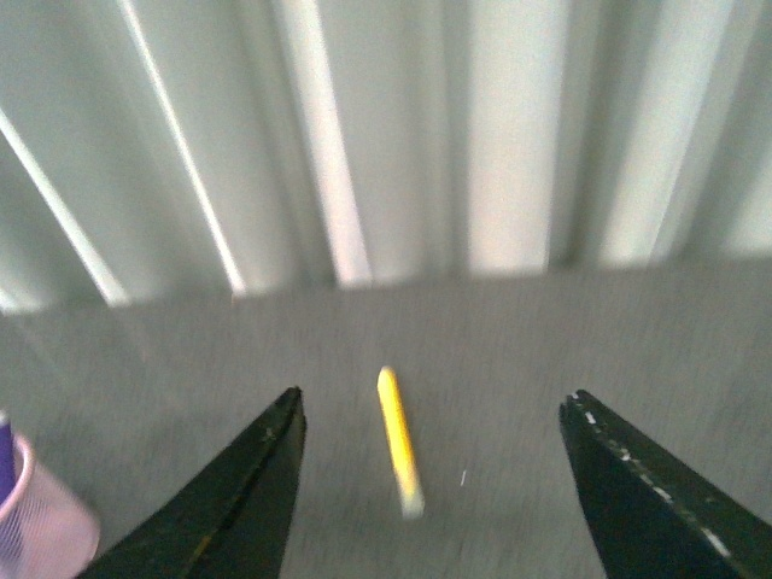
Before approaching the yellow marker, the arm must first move 0.0 cm left and 22.9 cm down.
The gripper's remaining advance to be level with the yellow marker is 20.4 cm.
